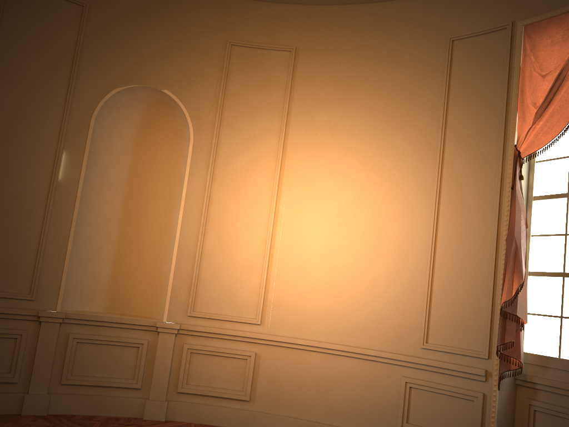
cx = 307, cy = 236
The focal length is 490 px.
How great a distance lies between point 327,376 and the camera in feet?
14.8

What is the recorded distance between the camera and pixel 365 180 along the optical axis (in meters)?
4.67

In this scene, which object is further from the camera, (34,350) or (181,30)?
(181,30)

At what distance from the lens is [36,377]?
4.28 meters

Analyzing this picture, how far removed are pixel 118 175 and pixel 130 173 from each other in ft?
0.43

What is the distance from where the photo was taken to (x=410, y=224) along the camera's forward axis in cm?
442

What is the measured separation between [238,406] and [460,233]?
258cm

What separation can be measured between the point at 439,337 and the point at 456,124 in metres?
1.85

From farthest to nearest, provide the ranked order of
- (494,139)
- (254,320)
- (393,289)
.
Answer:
(254,320)
(393,289)
(494,139)

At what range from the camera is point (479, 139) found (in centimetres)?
420

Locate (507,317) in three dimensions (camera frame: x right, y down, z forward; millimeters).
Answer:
(1512, 615, 3720)

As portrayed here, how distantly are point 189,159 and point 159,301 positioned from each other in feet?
4.73

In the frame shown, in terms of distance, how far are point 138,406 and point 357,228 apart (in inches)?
103

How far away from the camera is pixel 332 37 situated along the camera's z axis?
16.4 feet

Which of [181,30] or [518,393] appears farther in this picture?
[181,30]

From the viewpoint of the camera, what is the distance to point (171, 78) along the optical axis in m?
4.93

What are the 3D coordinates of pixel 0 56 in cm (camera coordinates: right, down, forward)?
(-266, -156, 428)

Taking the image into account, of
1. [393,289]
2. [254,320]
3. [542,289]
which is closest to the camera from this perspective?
[542,289]

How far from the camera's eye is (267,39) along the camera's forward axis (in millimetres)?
5086

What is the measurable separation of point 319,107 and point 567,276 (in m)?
2.71

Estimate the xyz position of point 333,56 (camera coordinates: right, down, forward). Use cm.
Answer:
(27, -181, 497)

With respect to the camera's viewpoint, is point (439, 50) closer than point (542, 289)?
No

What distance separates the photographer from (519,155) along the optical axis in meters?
3.94
